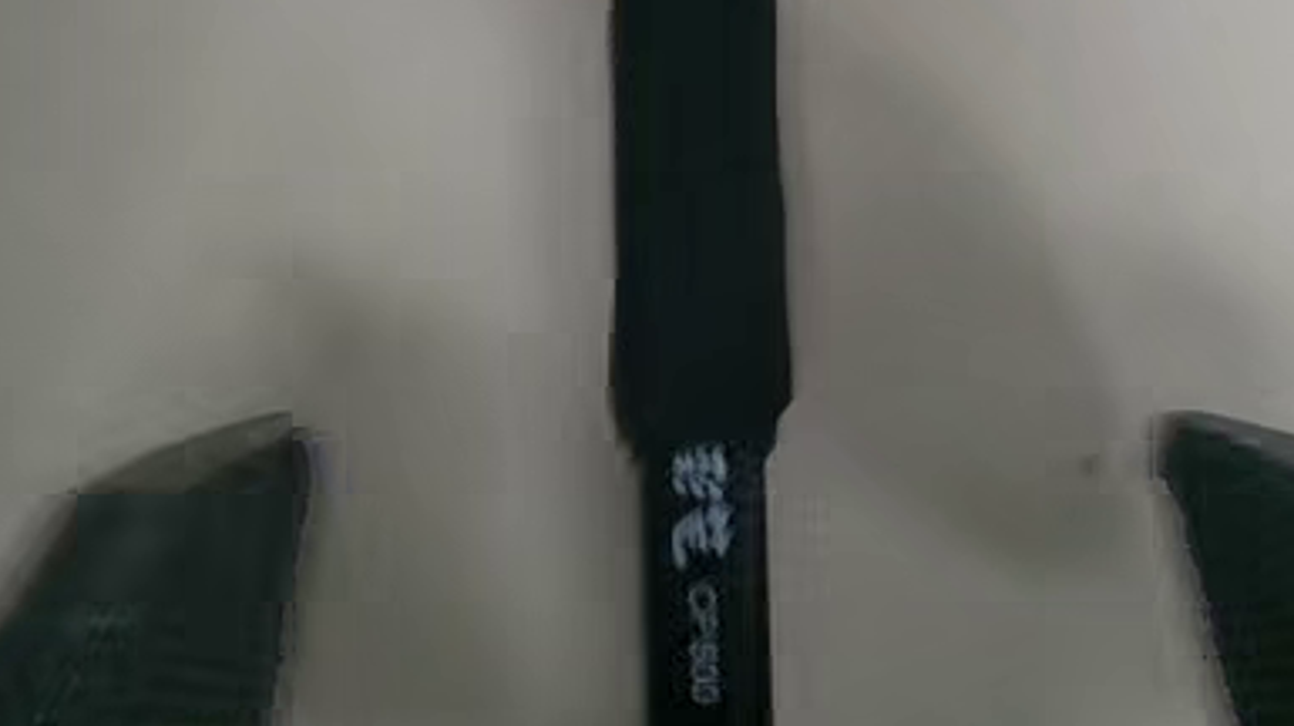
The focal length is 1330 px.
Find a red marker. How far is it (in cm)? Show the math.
Position in the image: (700, 216)
Edge pixels: (616, 403), (788, 403)
Apparent size = 788 - 616 = 172 px
True size ~ 1.3 cm
Distance = focal length * true size / apparent size = 1330 * 1.3 / 172 = 10.1 cm
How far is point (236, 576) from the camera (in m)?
0.085
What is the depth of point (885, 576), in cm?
10.9
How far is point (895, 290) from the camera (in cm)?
11.4
